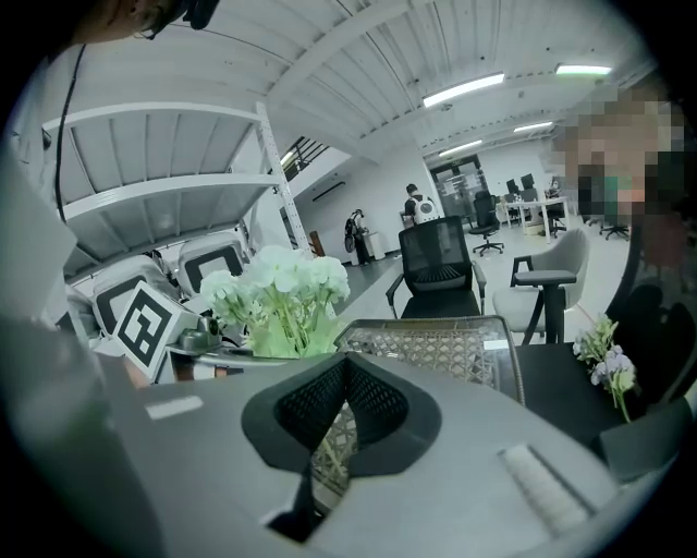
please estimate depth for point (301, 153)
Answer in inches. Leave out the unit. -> 147.5
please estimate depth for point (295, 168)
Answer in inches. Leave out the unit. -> 159.7
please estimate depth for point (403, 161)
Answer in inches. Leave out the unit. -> 145.6
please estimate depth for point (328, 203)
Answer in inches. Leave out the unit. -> 185.0
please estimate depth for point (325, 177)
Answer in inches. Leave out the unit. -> 143.6
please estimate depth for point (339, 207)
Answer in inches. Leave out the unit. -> 182.1
